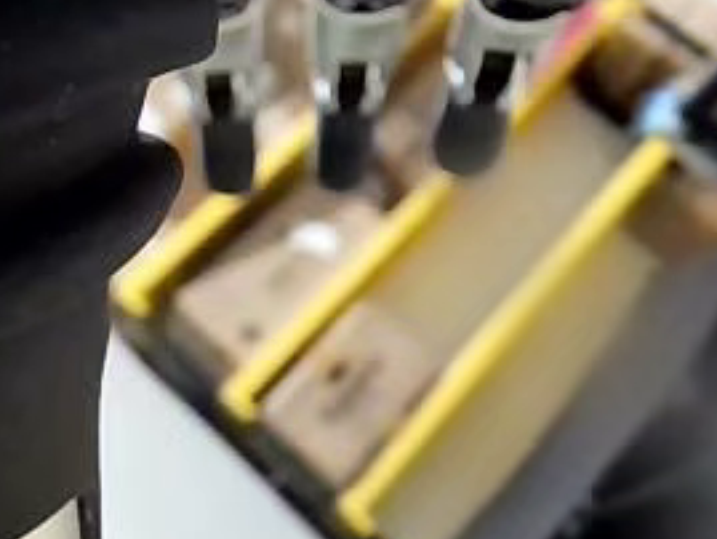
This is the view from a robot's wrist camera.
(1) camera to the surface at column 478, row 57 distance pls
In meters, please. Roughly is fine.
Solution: The z-distance from the camera to the surface at column 478, row 57 is 0.15 m.
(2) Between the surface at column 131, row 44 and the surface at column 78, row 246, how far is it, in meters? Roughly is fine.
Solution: The surface at column 78, row 246 and the surface at column 131, row 44 sit about 0.02 m from each other.
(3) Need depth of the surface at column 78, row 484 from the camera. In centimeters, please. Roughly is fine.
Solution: Relative to the camera, the surface at column 78, row 484 sits at a depth of 9 cm.
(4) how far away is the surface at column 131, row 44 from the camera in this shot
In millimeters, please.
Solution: The z-distance from the camera to the surface at column 131, row 44 is 63 mm.
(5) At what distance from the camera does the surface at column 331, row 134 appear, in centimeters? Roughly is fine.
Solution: The surface at column 331, row 134 is at a depth of 20 cm.
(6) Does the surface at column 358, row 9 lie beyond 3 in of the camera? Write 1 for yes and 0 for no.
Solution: 1
